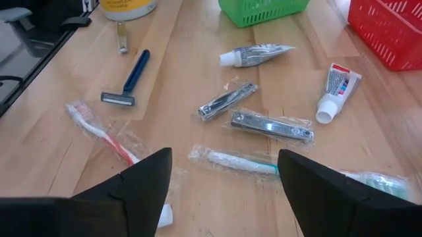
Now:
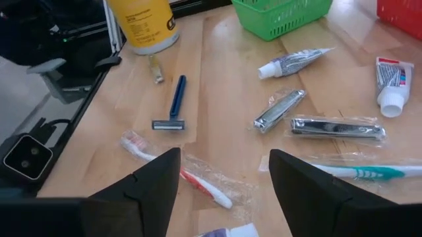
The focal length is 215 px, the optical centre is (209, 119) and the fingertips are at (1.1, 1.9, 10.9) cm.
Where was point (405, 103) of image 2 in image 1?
[338, 112]
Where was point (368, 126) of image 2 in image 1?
[301, 129]
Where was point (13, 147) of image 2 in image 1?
out of view
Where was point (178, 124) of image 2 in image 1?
[127, 99]
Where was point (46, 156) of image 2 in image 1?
out of view
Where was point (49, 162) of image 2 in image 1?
out of view
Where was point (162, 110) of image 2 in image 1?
[118, 83]
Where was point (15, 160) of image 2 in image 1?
out of view
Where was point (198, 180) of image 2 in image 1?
[132, 159]
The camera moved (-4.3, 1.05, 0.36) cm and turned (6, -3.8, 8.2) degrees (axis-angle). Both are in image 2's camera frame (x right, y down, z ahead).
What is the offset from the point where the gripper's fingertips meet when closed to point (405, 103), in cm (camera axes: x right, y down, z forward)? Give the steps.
Match in image 1: (338, 112)
Lens distortion: small
Corrected for the turn = (338, 112) rotated by (-6, 3.8, -8.2) degrees = (357, 114)
Shift in x = 357 - 405 = -48 px
Pixels from centre = 357 - 209 = 148 px
Depth = (focal length × move right - pixels from centre × move ahead) / shift = (215 × (-4.3) - 148 × 0.36) / (-48) = (-924.5 - 53.28) / (-48) = -977.78 / (-48) = 20.4 cm
Right of the camera ≈ 18.8 cm
Down from the camera ≈ -1.6 cm
From the fingertips = (right, down, depth) - fingertips = (18.8, -1.6, 20.4) - (1.1, 1.9, 10.9) = (17.7, -3.5, 9.5) cm
Would closing now pinch that exact spot? no
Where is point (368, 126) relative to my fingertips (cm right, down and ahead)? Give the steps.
Match in image 1: (301, 129)
Lens distortion: small
Corrected for the turn = (301, 129) rotated by (-6, 3.8, -8.2) degrees = (321, 137)
Shift in x = 321 - 368 = -47 px
Pixels from centre = 321 - 209 = 112 px
Depth = (focal length × move right - pixels from centre × move ahead) / shift = (215 × (-4.3) - 112 × 0.36) / (-47) = (-924.5 - 40.32) / (-47) = -964.82 / (-47) = 20.5 cm
Right of the camera ≈ 15.4 cm
Down from the camera ≈ 0.7 cm
From the fingertips = (right, down, depth) - fingertips = (15.4, 0.7, 20.5) - (1.1, 1.9, 10.9) = (14.3, -1.2, 9.6) cm
Would closing now pinch that exact spot? no
